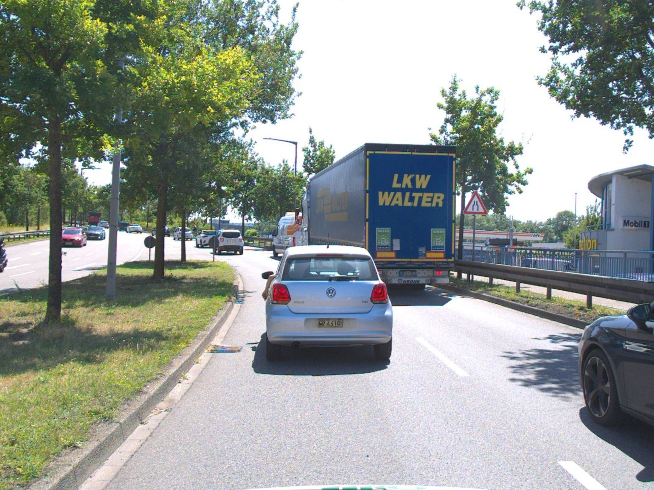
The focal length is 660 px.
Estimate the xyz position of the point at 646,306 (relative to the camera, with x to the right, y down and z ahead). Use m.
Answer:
(2.37, 0.44, 4.86)

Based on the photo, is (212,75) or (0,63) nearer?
(0,63)

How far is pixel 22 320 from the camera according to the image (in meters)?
11.8

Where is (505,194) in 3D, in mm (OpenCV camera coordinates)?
(6488, -1731, 23874)

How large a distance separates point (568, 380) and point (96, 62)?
7.01 meters

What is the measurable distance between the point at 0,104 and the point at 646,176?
33.3 m

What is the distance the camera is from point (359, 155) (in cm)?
1885

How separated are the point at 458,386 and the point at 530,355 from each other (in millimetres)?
2259

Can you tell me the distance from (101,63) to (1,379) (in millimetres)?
4205

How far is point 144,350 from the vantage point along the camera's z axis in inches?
314

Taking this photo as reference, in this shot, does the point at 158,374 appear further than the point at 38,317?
No

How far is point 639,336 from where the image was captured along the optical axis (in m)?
5.13

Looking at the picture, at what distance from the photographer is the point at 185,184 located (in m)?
21.5

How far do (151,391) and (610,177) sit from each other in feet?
116

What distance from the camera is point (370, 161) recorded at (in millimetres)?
17714

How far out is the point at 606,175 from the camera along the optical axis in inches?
1423

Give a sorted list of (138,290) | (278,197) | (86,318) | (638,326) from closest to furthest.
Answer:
(638,326) < (86,318) < (138,290) < (278,197)

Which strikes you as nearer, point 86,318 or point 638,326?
point 638,326

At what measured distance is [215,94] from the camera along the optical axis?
10.5m

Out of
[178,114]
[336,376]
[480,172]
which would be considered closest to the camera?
[336,376]

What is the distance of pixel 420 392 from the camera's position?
22.3 feet

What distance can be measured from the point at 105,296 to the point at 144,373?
32.3 feet

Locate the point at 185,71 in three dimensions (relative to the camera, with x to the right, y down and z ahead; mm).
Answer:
(-2040, -2393, 9561)
